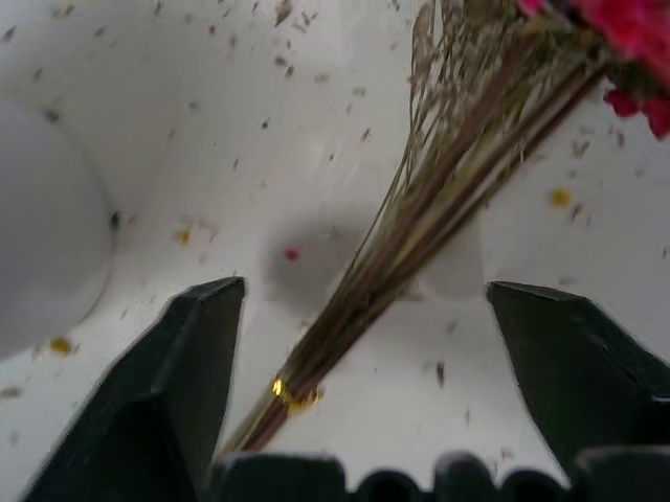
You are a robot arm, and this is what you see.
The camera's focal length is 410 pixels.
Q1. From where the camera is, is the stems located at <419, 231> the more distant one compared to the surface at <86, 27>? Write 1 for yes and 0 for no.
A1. 0

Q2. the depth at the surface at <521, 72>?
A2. around 0.084 m

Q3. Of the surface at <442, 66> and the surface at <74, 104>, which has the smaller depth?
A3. the surface at <442, 66>

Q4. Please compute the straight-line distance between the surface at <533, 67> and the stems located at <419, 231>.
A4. around 0.042 m

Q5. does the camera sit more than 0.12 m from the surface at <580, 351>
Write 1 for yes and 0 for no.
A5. 0

